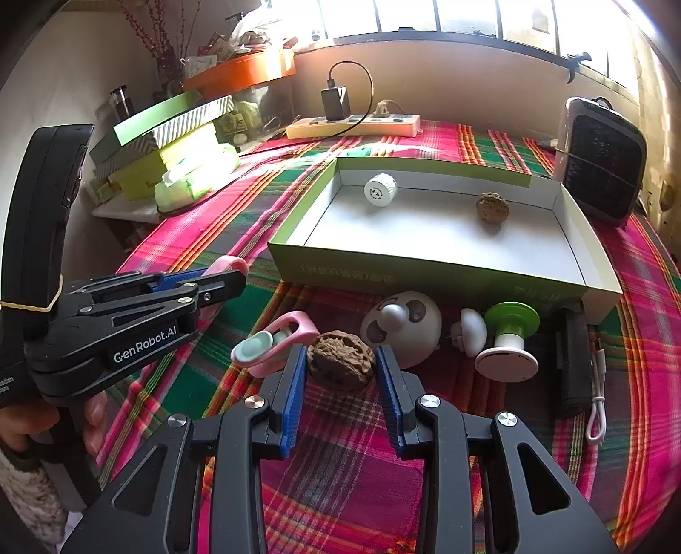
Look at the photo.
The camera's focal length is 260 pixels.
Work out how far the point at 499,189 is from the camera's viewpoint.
21.1 centimetres

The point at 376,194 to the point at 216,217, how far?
19.0 centimetres

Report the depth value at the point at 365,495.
9.1 centimetres

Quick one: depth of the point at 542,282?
11.2 centimetres

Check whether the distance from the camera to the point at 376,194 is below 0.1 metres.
nope

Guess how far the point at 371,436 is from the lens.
11.2 centimetres

